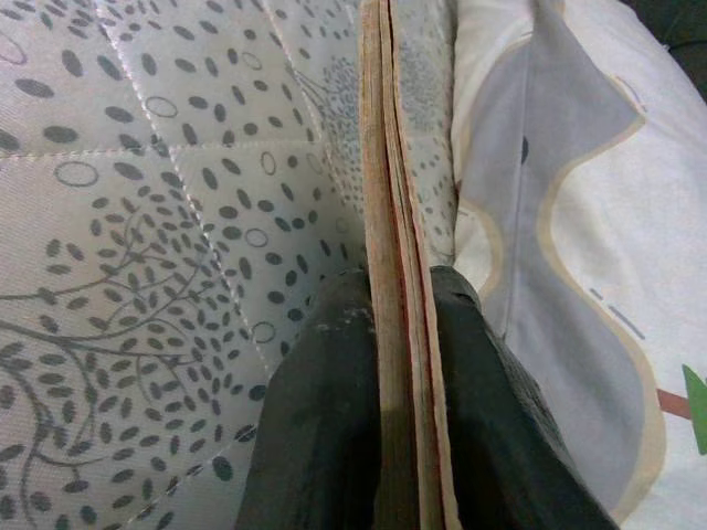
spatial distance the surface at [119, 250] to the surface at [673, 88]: 37 centimetres
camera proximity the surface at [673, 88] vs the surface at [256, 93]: the surface at [256, 93]
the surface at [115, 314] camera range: 13 centimetres
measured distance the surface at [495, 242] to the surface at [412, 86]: 15 centimetres
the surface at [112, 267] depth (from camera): 13 centimetres
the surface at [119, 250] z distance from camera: 13 centimetres
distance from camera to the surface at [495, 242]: 30 centimetres
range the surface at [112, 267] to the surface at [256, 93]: 11 centimetres
